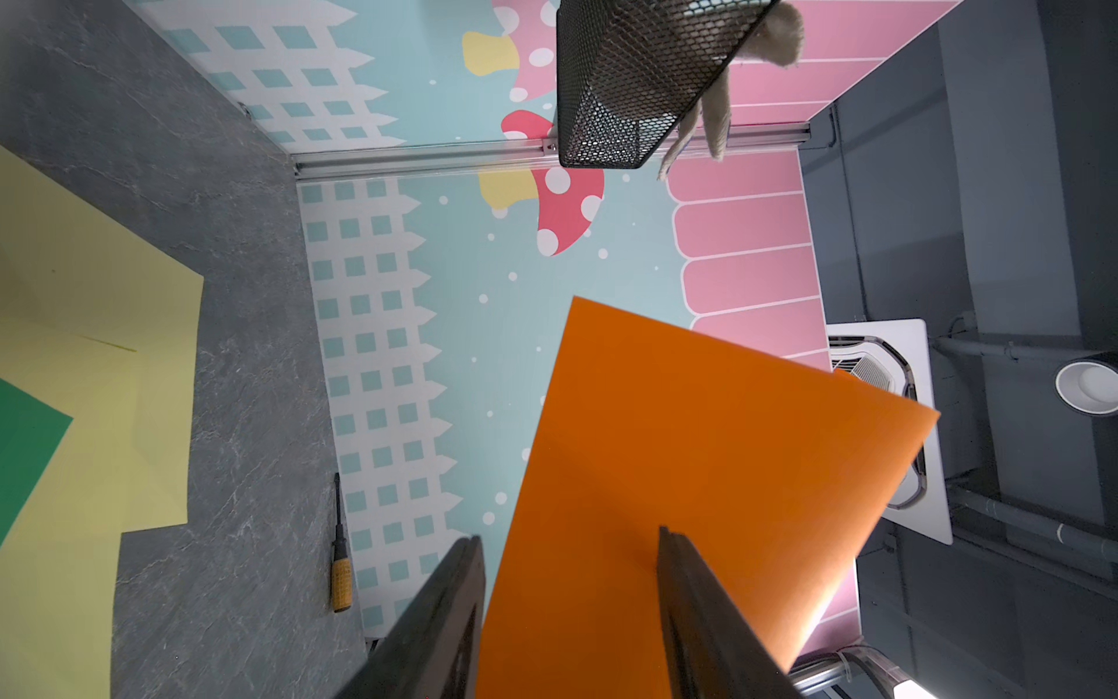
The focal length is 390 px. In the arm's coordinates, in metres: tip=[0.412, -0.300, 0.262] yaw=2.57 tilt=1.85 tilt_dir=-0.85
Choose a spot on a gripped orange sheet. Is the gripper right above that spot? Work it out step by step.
Gripped orange sheet: at (696, 435)
Going straight down, the gripper lands at: (564, 560)
Offset right in the image ~ -0.012 m (measured parallel to the ground, though from here the point appears right of the landing spot)
Offset up in the image ~ -0.014 m (measured parallel to the ground, though from here the point appears above the landing spot)
Image right, in the arm's axes = (cos(yaw), sin(yaw)) = (cos(2.57), sin(2.57)) = (-0.841, 0.541)
Image up, in the arm's axes = (-sin(yaw), cos(yaw)) = (-0.541, -0.841)
Move = offset right * image right + offset up * image up = -0.012 * (-0.841, 0.541) + (-0.014) * (-0.541, -0.841) = (0.018, 0.005) m
Goal = tip + move = (0.412, -0.300) + (0.018, 0.005) = (0.430, -0.295) m
Distance to move = sqrt(0.018**2 + 0.005**2) = 0.019 m
Lined up (within 0.02 m)? 0.019 < 0.02, so yes
